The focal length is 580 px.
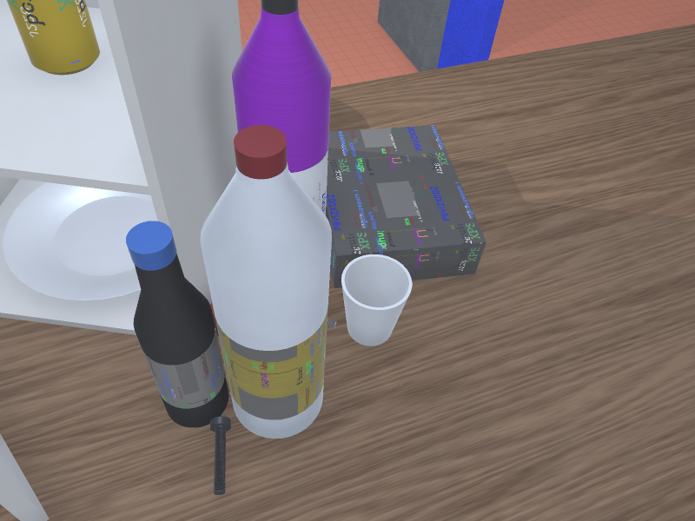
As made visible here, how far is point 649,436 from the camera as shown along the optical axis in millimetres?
564

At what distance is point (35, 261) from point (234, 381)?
0.991ft

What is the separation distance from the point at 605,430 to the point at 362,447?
0.238 meters

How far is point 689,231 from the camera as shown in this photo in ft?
2.470

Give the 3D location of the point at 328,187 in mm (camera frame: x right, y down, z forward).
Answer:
(-22, -86, 683)

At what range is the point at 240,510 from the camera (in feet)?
1.634

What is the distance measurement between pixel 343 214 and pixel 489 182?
24.6cm

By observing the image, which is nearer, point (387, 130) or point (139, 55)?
point (139, 55)

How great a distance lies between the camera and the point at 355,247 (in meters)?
0.623

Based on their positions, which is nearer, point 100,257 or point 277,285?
point 277,285

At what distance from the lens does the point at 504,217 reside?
74.9 centimetres

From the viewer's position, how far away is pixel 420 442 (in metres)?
0.547

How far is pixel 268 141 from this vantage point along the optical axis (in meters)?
0.332

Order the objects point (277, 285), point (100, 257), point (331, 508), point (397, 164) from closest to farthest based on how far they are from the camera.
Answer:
point (277, 285) < point (331, 508) < point (100, 257) < point (397, 164)

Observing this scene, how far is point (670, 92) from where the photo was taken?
0.965 metres

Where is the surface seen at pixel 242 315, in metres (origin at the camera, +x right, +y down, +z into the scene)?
(-0.071, 0.037, 0.393)

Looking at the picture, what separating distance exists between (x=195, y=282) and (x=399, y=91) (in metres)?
0.517
